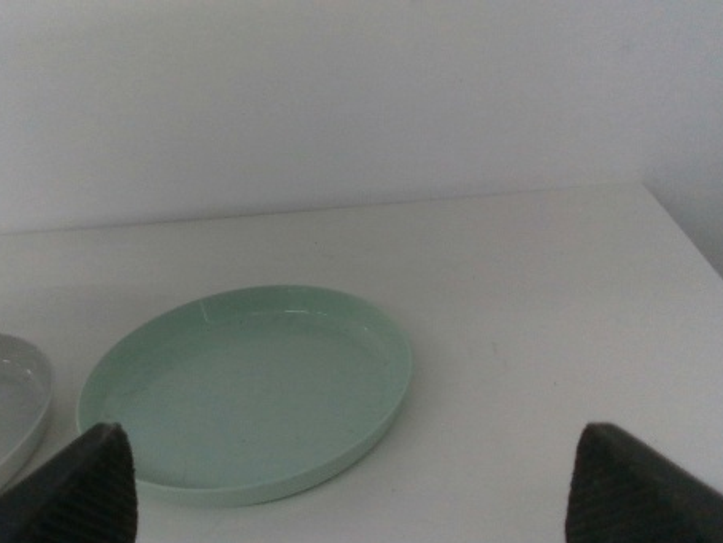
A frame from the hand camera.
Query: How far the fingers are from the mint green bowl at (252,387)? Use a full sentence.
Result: The mint green bowl at (252,387) is located 292 mm from the end effector's fingertips.
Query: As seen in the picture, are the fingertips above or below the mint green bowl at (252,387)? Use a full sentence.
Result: In the picture, the fingertips are below the mint green bowl at (252,387).
